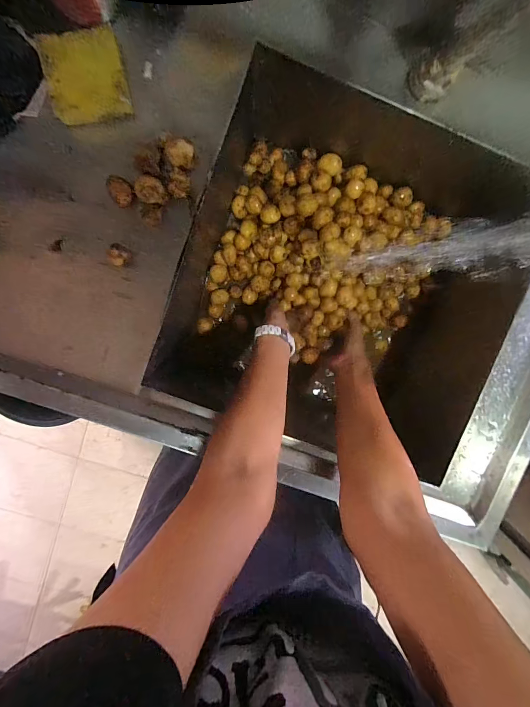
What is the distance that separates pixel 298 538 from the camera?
16.86 inches

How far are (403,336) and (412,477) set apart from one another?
33.7 cm

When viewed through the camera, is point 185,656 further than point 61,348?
No

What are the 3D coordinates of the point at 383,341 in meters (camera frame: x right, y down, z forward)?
(0.218, -0.022, 0.615)

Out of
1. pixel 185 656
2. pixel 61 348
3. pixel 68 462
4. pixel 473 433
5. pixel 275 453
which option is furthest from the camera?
pixel 68 462

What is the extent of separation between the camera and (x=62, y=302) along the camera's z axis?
0.359 m

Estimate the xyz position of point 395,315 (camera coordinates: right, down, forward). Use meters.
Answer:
(0.232, -0.067, 0.595)

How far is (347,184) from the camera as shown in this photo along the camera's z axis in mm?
491

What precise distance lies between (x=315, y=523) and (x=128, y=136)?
0.503 m

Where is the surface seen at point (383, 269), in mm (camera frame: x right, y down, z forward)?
(192, -136, 542)

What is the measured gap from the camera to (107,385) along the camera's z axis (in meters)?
0.368

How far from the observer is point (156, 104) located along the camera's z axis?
345 mm

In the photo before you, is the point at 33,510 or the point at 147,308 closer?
the point at 147,308

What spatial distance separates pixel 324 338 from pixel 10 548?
148.5 centimetres

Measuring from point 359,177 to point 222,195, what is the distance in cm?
21.9

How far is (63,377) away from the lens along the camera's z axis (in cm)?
36.4

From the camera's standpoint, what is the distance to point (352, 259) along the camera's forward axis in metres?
0.518

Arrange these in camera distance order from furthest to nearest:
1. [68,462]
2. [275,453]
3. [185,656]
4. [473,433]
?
[68,462] > [473,433] > [275,453] > [185,656]

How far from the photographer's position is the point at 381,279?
0.551 metres

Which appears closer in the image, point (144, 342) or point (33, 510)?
point (144, 342)

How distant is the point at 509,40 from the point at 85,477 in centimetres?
148.0

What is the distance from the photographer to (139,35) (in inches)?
12.99

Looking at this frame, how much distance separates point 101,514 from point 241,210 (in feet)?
4.206
